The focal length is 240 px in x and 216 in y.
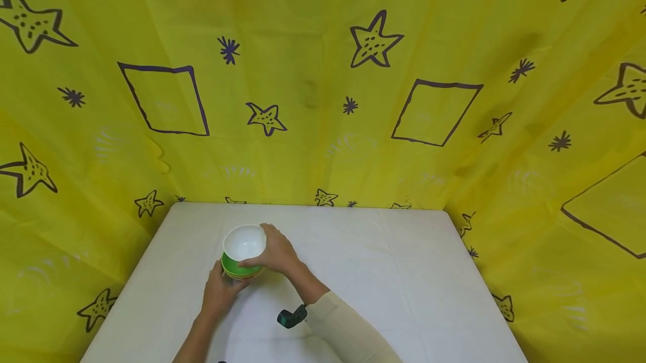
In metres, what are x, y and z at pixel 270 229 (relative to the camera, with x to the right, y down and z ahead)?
(-0.122, 0.132, 0.597)

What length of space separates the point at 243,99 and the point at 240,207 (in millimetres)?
449

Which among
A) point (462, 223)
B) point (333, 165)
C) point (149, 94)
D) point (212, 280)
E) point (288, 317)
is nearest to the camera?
point (288, 317)

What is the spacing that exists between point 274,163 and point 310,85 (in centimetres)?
28.4

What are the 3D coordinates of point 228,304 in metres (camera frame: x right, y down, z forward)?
(-0.213, 0.322, 0.563)

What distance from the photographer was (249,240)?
60.6 centimetres

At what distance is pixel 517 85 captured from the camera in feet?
1.744

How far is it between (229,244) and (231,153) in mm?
271

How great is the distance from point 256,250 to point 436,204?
2.109ft

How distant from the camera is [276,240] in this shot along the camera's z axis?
0.555m

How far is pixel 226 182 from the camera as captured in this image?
74.9 cm

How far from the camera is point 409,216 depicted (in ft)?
2.826

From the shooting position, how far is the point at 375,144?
654mm

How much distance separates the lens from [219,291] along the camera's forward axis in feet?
1.797

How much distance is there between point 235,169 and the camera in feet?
2.328

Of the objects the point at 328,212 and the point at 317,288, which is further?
the point at 328,212

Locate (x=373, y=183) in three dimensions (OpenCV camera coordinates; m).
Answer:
(0.179, 0.006, 0.784)

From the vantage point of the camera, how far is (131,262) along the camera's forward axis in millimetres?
681

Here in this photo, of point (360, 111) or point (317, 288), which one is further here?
point (360, 111)

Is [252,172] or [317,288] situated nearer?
[317,288]

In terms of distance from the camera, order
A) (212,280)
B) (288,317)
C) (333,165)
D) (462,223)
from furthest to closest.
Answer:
(462,223) > (333,165) > (212,280) > (288,317)

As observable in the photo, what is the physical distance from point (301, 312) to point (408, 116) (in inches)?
21.06

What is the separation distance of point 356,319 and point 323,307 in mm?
62
